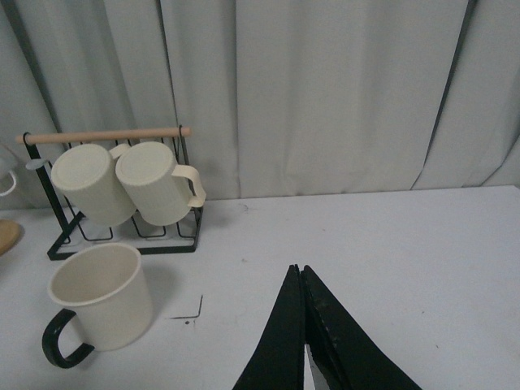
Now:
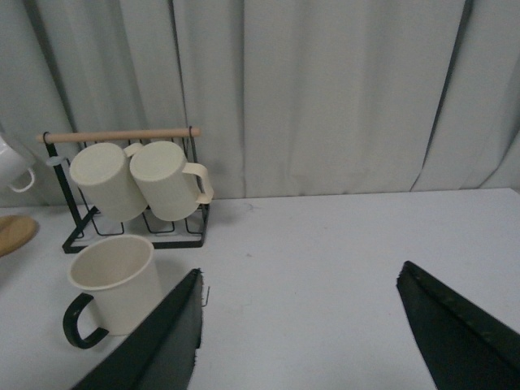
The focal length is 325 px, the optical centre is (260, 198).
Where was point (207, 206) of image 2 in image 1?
[200, 208]
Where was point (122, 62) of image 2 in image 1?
[107, 58]
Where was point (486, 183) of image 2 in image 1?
[489, 180]
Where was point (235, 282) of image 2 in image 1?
[229, 290]
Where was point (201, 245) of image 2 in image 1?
[193, 250]
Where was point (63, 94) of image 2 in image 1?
[46, 92]
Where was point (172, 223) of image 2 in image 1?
[163, 228]
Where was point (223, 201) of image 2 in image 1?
[216, 202]
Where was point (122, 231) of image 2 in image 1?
[110, 236]
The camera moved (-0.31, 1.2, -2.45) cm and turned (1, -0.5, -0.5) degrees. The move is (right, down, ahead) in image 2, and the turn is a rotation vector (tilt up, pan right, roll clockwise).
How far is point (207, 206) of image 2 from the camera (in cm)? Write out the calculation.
Match in image 1: (200, 208)
Lens distortion: small
Without the rotation = (200, 208) rotated by (-1, 0.5, 0.5) degrees = (203, 213)
Disparity in y = 213 - 206 = 7 px, too small to triangulate
Depth by eye ≈ 61.8 cm
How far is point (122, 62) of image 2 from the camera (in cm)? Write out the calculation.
Match in image 1: (107, 58)
Lens distortion: small
Without the rotation = (107, 58) rotated by (-1, 0.5, 0.5) degrees = (113, 64)
Disparity in x = 113 - 122 = -9 px, too small to triangulate
Depth by eye ≈ 49.4 cm
